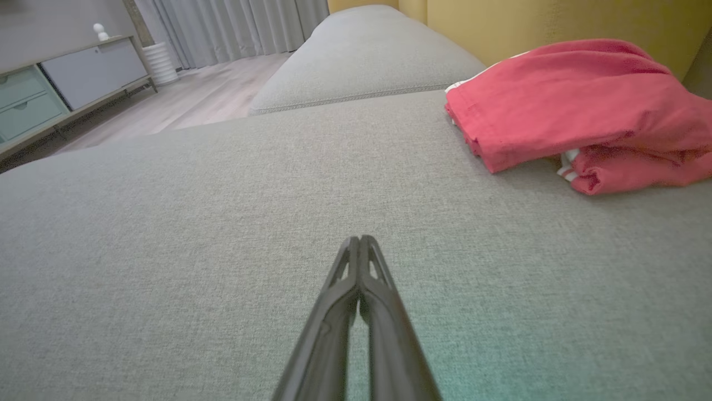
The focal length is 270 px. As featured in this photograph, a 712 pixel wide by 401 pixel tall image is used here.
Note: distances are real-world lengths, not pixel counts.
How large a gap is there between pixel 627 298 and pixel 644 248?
1.59 inches

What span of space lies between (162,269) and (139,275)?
0.051ft

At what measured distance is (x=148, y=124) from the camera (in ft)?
5.898

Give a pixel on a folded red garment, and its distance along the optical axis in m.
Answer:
(573,106), 0.188 m

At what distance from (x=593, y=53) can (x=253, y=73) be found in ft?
9.482

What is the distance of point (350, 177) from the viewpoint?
22.3 centimetres

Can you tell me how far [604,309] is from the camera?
0.130 meters

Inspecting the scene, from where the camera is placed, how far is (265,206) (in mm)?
208

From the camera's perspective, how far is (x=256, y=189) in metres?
0.226

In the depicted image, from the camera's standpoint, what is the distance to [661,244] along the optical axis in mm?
149

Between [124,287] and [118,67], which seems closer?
[124,287]

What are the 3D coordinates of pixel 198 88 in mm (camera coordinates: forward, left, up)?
(2417, 1415, 1207)

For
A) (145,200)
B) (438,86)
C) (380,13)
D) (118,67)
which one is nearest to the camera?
(145,200)

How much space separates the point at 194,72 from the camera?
3.080 metres

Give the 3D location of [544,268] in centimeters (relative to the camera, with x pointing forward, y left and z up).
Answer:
(14.8, -10.3, -2.5)

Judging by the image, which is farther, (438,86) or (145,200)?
(438,86)

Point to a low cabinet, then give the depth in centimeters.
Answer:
[61,83], 169.1 centimeters

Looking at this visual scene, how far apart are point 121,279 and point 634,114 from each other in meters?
0.342

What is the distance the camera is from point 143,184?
0.866 feet
